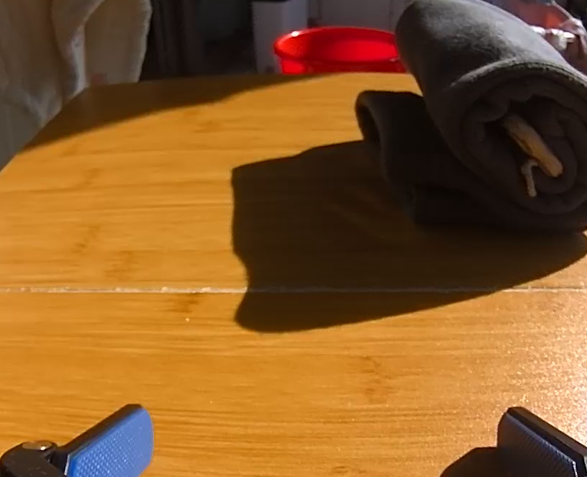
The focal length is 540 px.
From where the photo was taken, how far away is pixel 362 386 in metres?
0.168

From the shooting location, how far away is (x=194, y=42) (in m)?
1.743

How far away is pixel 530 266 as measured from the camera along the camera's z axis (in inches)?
8.50

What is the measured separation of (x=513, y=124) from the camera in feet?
0.669

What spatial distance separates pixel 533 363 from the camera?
0.172 meters

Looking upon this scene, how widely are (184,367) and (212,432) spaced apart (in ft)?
0.096

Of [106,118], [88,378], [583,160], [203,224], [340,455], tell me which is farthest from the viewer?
[106,118]

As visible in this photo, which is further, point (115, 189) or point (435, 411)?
point (115, 189)

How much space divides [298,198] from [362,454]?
5.65 inches

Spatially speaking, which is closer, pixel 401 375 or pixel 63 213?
pixel 401 375

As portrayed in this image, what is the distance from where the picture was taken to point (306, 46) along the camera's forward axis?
1.356m

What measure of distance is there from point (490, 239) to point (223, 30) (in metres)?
2.091

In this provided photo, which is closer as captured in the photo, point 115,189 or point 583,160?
point 583,160

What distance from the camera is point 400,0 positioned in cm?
233.1

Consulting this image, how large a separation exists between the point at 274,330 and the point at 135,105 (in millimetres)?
260

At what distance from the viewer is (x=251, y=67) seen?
2060 millimetres

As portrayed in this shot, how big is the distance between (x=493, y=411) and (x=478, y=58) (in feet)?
0.451

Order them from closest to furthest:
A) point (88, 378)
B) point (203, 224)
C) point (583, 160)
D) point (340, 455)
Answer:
point (340, 455), point (88, 378), point (583, 160), point (203, 224)

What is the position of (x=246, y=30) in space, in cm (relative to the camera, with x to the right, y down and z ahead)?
(-20.3, -87.3, 214.0)

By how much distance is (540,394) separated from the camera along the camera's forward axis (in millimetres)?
160

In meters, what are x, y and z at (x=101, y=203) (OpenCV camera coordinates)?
(-0.100, -0.019, 0.268)

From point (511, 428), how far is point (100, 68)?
19.43 inches

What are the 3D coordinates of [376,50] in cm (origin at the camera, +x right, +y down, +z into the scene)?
(21.1, -49.5, 134.4)
